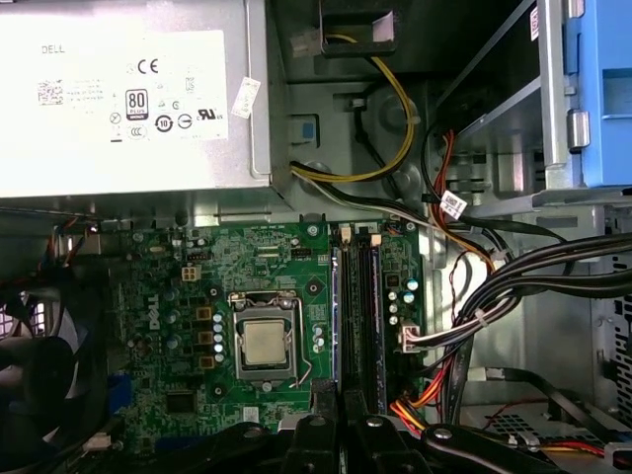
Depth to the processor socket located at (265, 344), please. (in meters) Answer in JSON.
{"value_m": 0.287}
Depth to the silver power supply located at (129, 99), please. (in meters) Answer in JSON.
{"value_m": 0.152}
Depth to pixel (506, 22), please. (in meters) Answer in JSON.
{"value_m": 0.182}
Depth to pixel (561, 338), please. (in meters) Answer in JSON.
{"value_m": 0.310}
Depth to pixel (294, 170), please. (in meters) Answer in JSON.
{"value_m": 0.278}
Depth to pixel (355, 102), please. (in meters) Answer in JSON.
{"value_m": 0.295}
